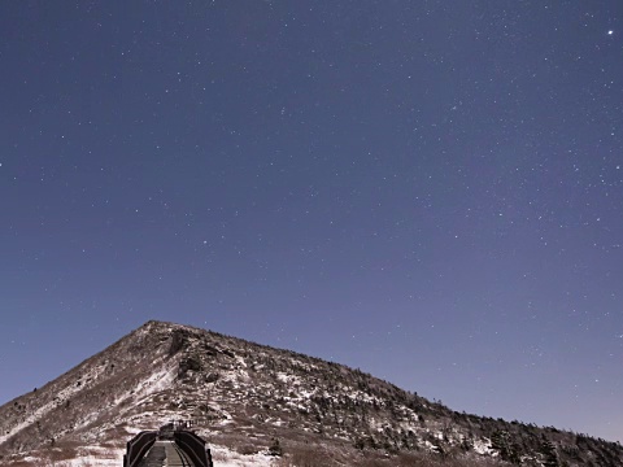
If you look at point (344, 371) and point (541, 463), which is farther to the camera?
point (344, 371)

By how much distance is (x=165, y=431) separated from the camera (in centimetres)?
2293

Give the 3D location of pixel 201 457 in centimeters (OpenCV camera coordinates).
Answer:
(-295, 604, 1373)

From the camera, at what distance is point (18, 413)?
47.6 m

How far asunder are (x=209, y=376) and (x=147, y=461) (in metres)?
18.8

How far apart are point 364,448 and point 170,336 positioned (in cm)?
2753

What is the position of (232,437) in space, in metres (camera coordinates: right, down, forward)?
(-3.55, 9.26, 23.03)

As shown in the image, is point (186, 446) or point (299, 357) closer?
point (186, 446)

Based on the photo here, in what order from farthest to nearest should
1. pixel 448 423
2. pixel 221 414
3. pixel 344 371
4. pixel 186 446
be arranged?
pixel 344 371 > pixel 448 423 > pixel 221 414 > pixel 186 446

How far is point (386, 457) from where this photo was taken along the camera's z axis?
23126mm

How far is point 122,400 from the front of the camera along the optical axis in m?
35.1

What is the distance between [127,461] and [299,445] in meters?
10.7

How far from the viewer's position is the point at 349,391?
4025 centimetres

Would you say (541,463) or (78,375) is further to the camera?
(78,375)

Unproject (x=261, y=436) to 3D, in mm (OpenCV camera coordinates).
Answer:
(-2358, 9602, 24050)

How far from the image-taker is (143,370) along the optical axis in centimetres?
4082

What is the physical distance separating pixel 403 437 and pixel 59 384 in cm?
3674

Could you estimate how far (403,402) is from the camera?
40.8 m

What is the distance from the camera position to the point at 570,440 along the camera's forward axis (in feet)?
123

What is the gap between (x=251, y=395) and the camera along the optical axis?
108 ft

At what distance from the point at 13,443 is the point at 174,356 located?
1324 centimetres

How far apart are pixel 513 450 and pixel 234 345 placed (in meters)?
24.3

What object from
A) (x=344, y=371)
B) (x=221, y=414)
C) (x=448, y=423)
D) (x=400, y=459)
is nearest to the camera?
(x=400, y=459)
